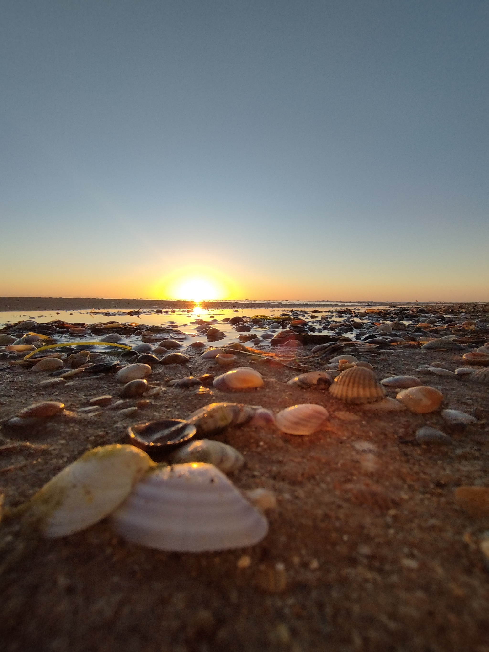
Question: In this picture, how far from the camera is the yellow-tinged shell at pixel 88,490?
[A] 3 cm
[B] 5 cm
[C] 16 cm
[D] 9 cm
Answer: D

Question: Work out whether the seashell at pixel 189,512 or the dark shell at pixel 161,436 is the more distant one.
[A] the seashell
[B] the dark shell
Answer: B

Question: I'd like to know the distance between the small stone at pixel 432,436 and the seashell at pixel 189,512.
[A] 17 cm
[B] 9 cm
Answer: B

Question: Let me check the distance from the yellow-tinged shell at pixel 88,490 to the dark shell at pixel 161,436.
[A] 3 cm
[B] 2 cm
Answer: A

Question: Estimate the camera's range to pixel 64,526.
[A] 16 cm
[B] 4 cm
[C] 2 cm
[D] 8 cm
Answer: D

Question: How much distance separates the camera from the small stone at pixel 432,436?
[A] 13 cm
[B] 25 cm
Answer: A

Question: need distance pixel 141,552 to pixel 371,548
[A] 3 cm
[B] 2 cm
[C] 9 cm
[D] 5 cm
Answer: D

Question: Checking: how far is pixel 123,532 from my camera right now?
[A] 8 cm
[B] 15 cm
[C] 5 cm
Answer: A

